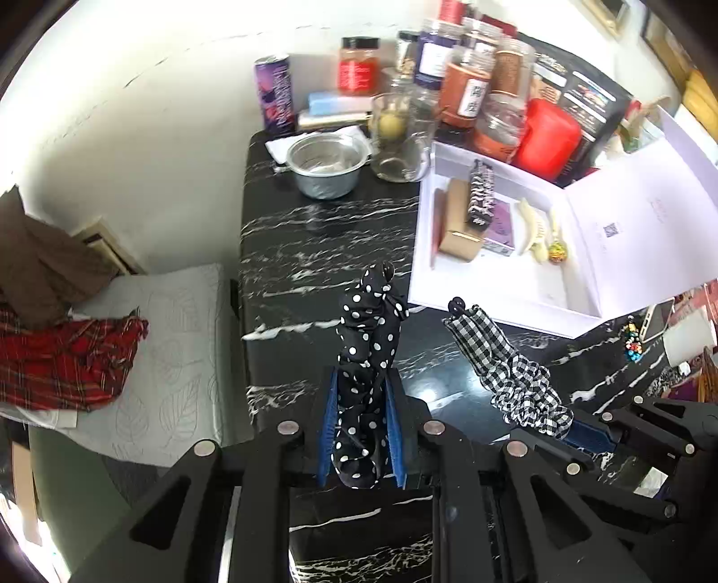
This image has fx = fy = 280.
1. How far away from the viewer does the spot at pixel x=588, y=235 sit?
A: 26 cm
B: 12 cm
A
2. Which is closer to where the photo was taken from, the spot at pixel x=148, y=225 or the spot at pixel x=551, y=459?
A: the spot at pixel x=148, y=225
B: the spot at pixel x=551, y=459
B
3. Going by depth from the camera, is the spot at pixel x=377, y=410 the nearer one relative to the spot at pixel x=387, y=482?
A: Yes
B: No
A
4. Find the depth of the spot at pixel x=217, y=276.
A: 30 cm
B: 60 cm
B
5. What is the distance between the camera and the spot at pixel x=533, y=374?
A: 12 cm
B: 17 cm
A
6. Distance, the spot at pixel x=148, y=225 to the spot at pixel x=588, y=235?
A: 144 cm
B: 87 cm
C: 53 cm
B
7. Find the distance between the spot at pixel x=217, y=276 and the spot at pixel x=377, y=410.
A: 61 cm
B: 23 cm
C: 37 cm
D: 100 cm
A
